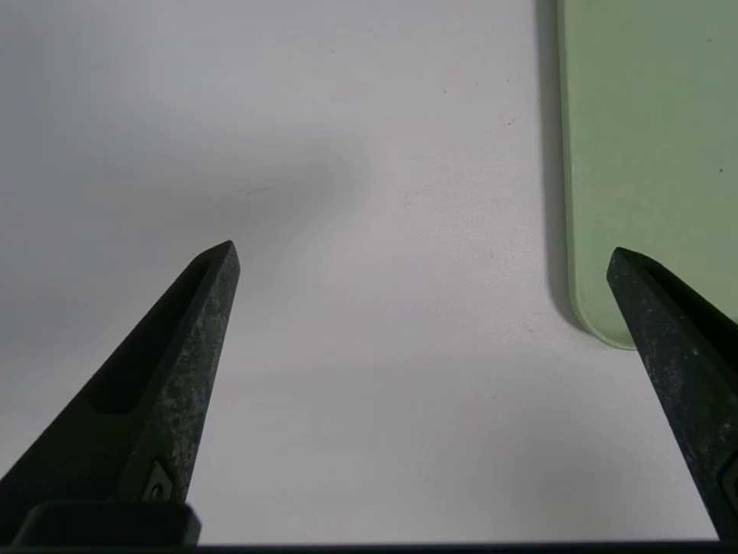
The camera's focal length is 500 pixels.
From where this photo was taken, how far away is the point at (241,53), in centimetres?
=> ~23.3 centimetres
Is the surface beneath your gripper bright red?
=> No, the surface beneath my gripper is whitish, not red.
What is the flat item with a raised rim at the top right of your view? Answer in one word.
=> Tray
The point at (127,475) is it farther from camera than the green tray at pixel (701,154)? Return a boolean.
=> False
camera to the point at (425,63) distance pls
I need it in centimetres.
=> ~23.8 centimetres
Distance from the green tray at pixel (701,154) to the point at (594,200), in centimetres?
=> ~6.2 centimetres
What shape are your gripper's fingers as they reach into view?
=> Long and tapered, narrowing toward the tips
